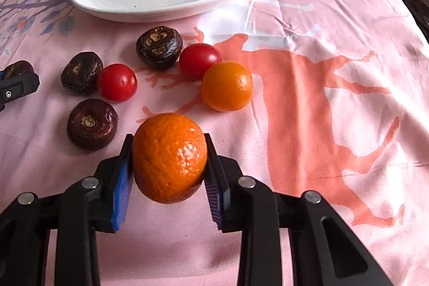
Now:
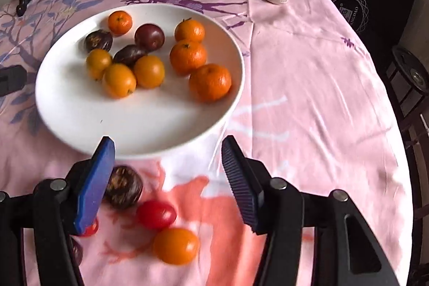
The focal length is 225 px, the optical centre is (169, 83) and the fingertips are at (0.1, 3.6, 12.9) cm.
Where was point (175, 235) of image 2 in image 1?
[224, 70]
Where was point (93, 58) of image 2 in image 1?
out of view
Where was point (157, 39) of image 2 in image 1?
out of view
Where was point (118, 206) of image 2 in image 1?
[157, 64]
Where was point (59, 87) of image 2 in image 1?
out of view
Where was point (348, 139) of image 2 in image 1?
[369, 15]
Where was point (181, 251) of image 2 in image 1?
[234, 87]
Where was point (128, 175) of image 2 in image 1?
[167, 30]
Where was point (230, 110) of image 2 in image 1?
out of view
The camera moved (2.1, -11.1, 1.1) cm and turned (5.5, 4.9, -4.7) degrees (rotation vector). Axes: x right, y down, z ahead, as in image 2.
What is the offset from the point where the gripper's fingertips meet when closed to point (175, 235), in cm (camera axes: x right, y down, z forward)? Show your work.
In image 1: (224, 70)
Lens distortion: too large to triangulate
Depth ≈ 14.2 cm
Right of the camera ≈ 0.4 cm
Down from the camera ≈ 11.5 cm
From the fingertips = (right, down, depth) − fingertips = (0.4, 11.5, 14.2) − (0.1, 3.6, 12.9) = (0.3, 7.9, 1.3) cm
Would the fingertips close on that exact spot? no
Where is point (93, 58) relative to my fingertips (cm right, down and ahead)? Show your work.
In image 1: out of view, so can't triangulate
Depth ≈ 25.9 cm
Right of the camera ≈ -9.3 cm
Down from the camera ≈ -3.1 cm
From the fingertips = (right, down, depth) − fingertips = (-9.3, -3.1, 25.9) − (0.1, 3.6, 12.9) = (-9.4, -6.7, 13.0) cm
Would the fingertips close on that exact spot? no
